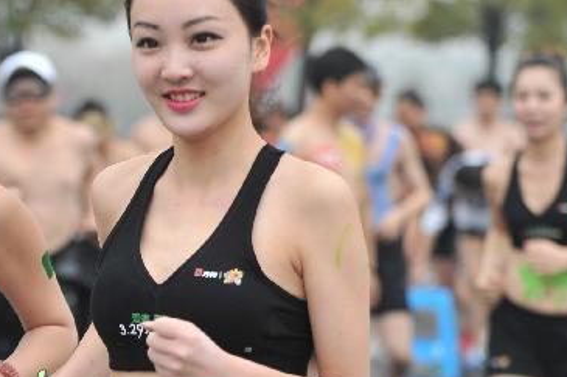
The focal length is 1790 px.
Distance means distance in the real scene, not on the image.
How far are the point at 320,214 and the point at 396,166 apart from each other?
808 centimetres

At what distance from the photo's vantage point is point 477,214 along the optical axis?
14379 mm

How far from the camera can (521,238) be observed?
726cm

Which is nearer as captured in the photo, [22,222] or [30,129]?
[22,222]

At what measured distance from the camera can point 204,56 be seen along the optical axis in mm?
3378

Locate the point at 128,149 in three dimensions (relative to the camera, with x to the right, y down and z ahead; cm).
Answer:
(-131, -33, 1506)

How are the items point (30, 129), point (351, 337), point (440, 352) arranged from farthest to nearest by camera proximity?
point (440, 352) → point (30, 129) → point (351, 337)

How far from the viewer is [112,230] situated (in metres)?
3.62

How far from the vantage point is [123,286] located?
134 inches

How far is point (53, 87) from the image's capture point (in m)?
9.55

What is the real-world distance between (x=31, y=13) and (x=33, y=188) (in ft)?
51.8

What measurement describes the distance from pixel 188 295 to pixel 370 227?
6771mm

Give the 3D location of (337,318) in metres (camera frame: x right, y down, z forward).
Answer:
(0.10, 0.24, 3.34)

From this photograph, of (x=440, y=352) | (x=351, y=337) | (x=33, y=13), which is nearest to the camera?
(x=351, y=337)

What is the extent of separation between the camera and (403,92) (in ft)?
57.5

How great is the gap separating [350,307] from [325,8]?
1041 inches

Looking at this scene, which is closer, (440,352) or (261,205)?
(261,205)

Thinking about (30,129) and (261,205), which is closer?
(261,205)

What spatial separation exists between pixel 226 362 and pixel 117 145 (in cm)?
1253

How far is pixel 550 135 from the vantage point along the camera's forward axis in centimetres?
729

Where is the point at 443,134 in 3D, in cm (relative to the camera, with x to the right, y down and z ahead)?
(153, -52, 1726)

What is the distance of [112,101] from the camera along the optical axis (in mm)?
33902

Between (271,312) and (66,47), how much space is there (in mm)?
29442
